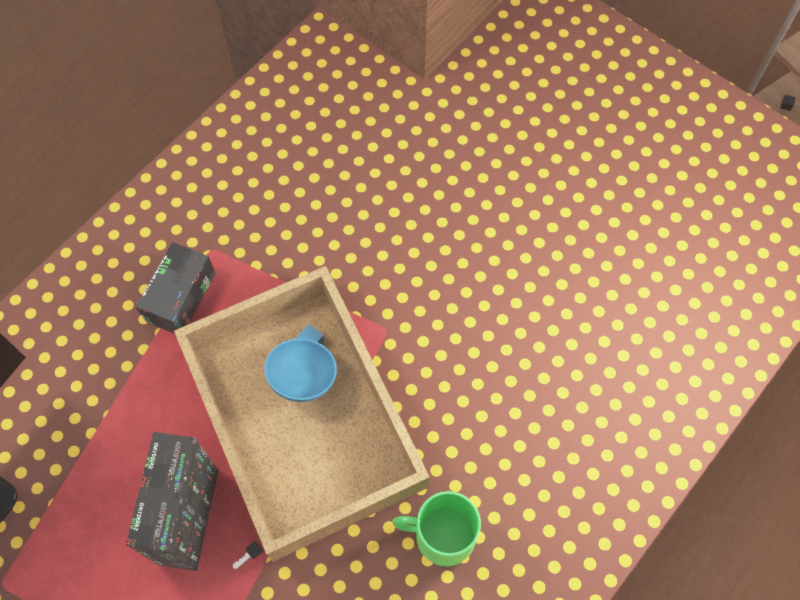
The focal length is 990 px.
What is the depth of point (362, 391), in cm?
159.1
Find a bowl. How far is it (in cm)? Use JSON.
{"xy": [300, 370], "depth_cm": 157.7}
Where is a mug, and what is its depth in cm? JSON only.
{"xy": [444, 528], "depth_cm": 150.7}
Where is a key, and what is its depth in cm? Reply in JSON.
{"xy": [250, 553], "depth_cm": 149.3}
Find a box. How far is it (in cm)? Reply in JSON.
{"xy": [173, 502], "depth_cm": 133.0}
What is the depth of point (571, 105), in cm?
180.5
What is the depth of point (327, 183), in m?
1.744
